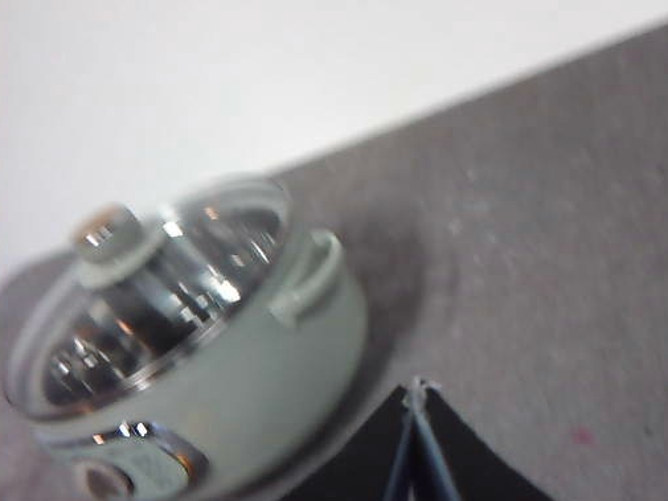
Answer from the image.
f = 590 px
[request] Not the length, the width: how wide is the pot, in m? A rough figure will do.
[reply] 0.22 meters
